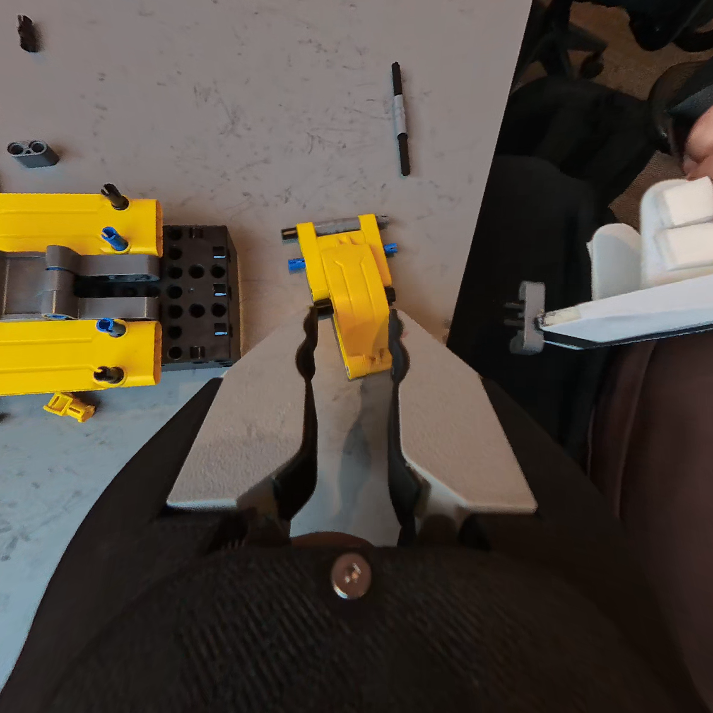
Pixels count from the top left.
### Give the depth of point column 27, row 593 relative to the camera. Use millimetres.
129

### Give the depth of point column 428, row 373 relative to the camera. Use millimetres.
96

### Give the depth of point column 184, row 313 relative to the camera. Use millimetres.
129

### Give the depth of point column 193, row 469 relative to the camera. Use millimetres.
70

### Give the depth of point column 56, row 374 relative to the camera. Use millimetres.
112

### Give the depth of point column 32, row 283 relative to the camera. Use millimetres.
112

